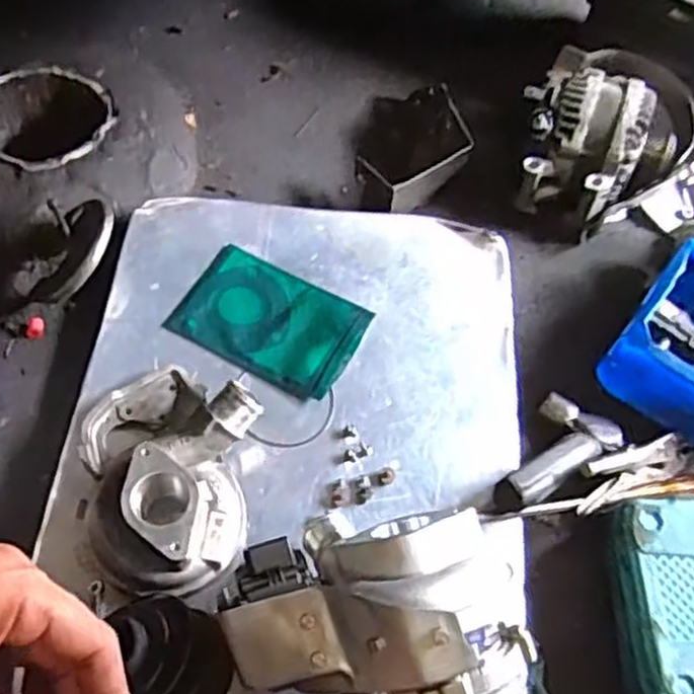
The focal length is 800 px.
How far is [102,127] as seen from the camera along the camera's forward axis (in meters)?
0.941

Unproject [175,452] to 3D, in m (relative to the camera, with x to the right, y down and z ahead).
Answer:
(-0.148, 0.091, 0.683)

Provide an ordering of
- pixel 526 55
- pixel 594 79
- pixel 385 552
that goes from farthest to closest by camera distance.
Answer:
1. pixel 526 55
2. pixel 594 79
3. pixel 385 552

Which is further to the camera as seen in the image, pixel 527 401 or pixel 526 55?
pixel 526 55

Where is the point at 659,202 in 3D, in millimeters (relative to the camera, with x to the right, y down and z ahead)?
(378, -176, 983)

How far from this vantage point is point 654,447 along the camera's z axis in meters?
0.784

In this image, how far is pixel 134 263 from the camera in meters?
0.851

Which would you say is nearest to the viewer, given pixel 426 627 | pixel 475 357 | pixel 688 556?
pixel 426 627

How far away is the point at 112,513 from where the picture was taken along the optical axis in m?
0.655

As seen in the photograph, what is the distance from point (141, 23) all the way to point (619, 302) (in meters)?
0.757

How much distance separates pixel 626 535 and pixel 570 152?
0.445 metres

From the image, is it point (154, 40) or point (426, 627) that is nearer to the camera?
point (426, 627)

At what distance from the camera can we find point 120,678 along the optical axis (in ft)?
1.017

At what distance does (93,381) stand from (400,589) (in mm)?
401

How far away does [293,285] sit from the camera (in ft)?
2.789

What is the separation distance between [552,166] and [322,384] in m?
0.391

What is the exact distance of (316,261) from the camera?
0.873m

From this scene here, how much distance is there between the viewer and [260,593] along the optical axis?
0.551m

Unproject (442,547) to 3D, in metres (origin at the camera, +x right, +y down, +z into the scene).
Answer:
(0.066, 0.139, 0.555)

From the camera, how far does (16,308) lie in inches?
33.24

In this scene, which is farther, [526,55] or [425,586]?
[526,55]

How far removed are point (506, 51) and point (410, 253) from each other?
364 millimetres

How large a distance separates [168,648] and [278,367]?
310 mm
